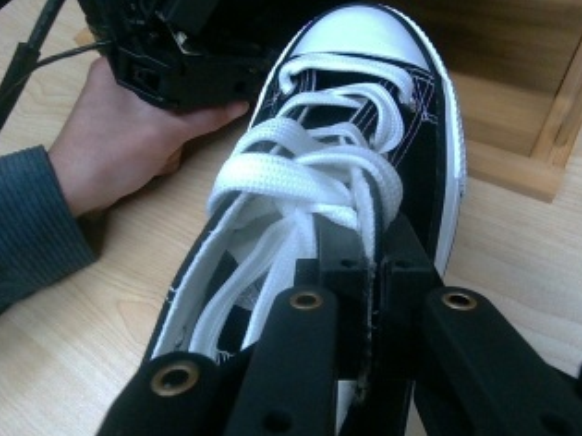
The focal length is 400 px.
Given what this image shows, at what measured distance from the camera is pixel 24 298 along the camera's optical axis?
0.962 feet

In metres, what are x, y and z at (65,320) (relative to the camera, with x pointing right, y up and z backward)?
(-0.149, -0.068, -0.276)

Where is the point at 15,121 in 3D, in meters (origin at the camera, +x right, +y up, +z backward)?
(-0.263, 0.093, -0.401)

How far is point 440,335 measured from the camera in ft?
0.211

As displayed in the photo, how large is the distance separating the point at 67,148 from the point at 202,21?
0.114m

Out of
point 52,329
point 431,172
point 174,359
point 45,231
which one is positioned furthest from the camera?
point 52,329

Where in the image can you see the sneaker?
[342, 137]

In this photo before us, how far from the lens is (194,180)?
308mm

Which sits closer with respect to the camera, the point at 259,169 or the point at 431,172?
the point at 259,169

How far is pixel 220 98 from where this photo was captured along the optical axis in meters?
0.261

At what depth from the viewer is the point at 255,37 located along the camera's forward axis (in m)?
0.296

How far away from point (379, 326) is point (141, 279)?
0.749 feet

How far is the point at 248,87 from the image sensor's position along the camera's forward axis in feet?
0.877

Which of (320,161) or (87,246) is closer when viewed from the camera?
(320,161)

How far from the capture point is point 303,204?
0.107 metres

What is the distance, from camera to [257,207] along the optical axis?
11.7 centimetres

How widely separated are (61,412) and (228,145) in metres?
0.205

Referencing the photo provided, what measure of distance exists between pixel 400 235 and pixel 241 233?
4.9 cm
